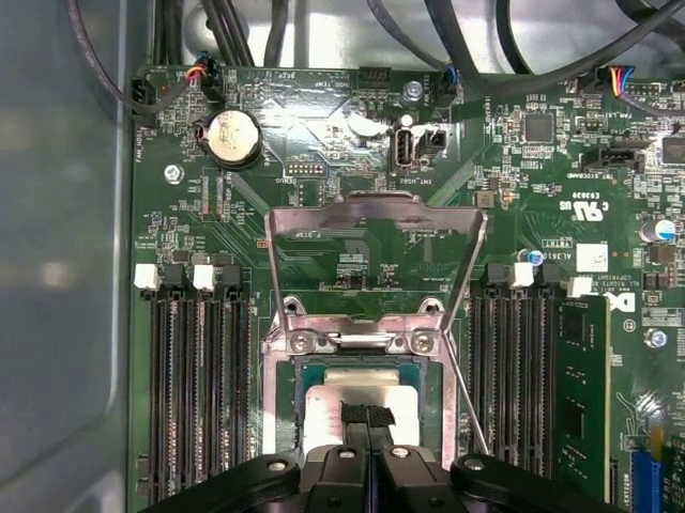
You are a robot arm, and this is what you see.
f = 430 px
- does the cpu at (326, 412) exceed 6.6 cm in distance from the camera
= Yes
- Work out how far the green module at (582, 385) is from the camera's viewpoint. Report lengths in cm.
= 14.9
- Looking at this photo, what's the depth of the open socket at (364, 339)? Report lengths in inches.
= 6.4
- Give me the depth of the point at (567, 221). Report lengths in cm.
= 17.3
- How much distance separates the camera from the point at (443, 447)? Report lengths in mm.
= 168
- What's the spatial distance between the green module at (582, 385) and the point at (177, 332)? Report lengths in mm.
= 151
